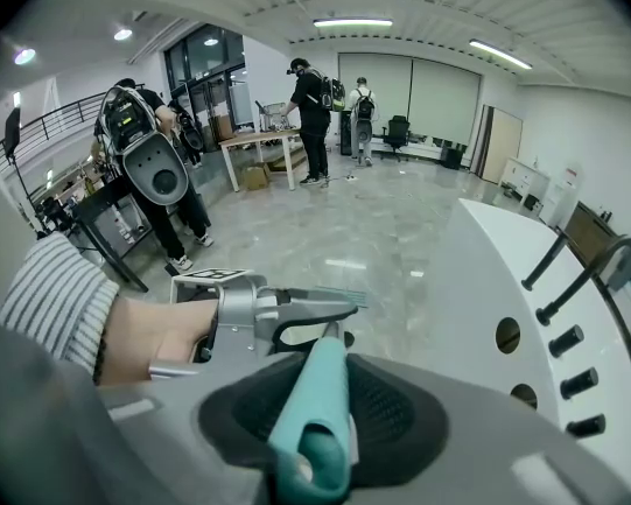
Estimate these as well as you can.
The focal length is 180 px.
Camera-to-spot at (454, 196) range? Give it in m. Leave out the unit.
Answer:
2.14
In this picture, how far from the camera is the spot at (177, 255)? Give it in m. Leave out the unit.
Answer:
1.23
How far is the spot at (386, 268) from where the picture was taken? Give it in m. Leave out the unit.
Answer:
1.15
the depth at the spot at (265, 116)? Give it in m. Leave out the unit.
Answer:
2.38
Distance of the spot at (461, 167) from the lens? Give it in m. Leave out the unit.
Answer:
3.60
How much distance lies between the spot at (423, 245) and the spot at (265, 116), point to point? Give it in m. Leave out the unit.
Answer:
2.88
